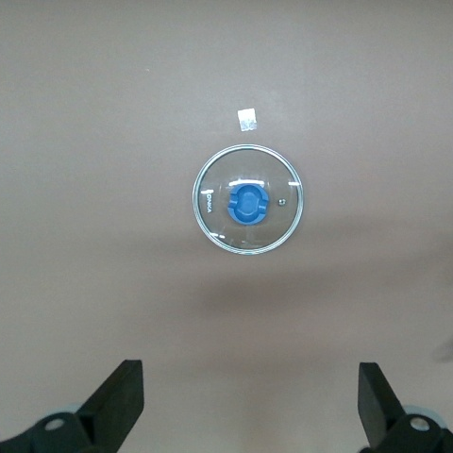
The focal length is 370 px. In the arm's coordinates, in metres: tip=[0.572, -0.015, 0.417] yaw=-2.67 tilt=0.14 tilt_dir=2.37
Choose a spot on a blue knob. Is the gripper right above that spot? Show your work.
Blue knob: at (248, 202)
Where the gripper would land: (257, 217)
Offset right in the picture ≈ -0.011 m
Offset up in the picture ≈ 0.022 m
Picture right, in the arm's axes = (cos(yaw), sin(yaw)) = (cos(-2.67), sin(-2.67)) = (-0.891, -0.454)
Picture up, in the arm's axes = (-sin(yaw), cos(yaw)) = (0.454, -0.891)
Move = offset right × picture right + offset up × picture up = -0.011 × (-0.891, -0.454) + 0.022 × (0.454, -0.891) = (0.020, -0.015) m
New position = tip + move = (0.572, -0.015) + (0.020, -0.015) = (0.592, -0.030) m
Length of the move = √(0.020² + (-0.015)²) = 0.025 m
Lined up (within 0.02 m)? 0.025 ≥ 0.02, so no
